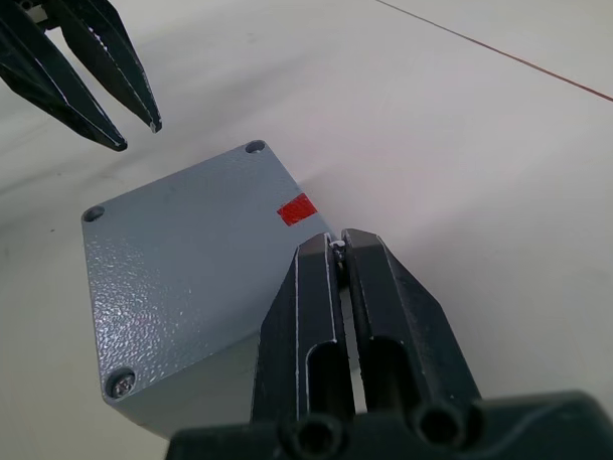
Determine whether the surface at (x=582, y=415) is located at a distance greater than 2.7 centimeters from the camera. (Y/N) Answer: Y
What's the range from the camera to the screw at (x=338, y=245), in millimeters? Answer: around 105 millimeters
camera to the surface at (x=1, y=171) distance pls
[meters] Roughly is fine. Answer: around 0.25 meters
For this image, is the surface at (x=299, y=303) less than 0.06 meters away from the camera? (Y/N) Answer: N
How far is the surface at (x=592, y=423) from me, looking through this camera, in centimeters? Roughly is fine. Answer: around 5 centimeters
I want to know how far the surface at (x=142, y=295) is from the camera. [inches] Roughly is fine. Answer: around 4 inches
